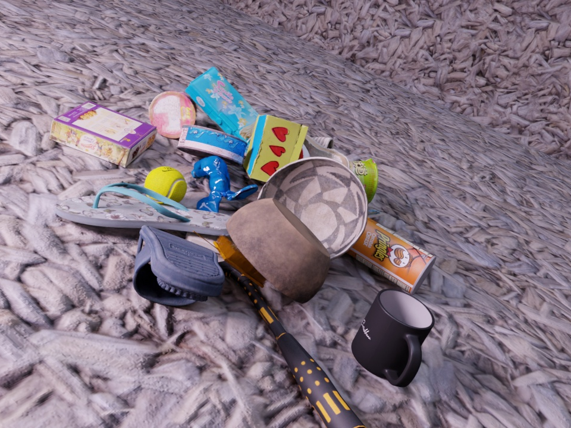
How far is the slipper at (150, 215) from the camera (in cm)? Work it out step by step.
Opposite edges: (57, 204), (230, 217)
True size parallel to the image plane ≈ 25.6 cm
Size in the image = √((230 − 57)² + (217 − 204)²) = 173 px
Focal length ≈ 550 px
Distance from the camera = focal length × true size ÷ size in the image = 550 × 25.6 ÷ 173 = 81.4 cm
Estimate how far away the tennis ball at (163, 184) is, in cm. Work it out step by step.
Opposite edges: (148, 173), (186, 190)
True size parallel to the image plane ≈ 6.7 cm
Size in the image = √((186 − 148)² + (190 − 173)²) = 42 px
Distance from the camera = focal length × true size ÷ size in the image = 550 × 6.7 ÷ 42 = 87.7 cm
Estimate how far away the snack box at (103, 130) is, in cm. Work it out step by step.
Opposite edges: (57, 116), (146, 149)
True size parallel to the image plane ≈ 17.5 cm
Size in the image = √((146 − 57)² + (149 − 116)²) = 95 px
Distance from the camera = focal length × true size ÷ size in the image = 550 × 17.5 ÷ 95 = 101.3 cm
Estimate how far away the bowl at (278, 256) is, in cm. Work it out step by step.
Opposite edges: (241, 207), (319, 289)
True size parallel to the image plane ≈ 15.9 cm
Size in the image = √((319 − 241)² + (289 − 207)²) = 113 px
Distance from the camera = focal length × true size ÷ size in the image = 550 × 15.9 ÷ 113 = 77.4 cm
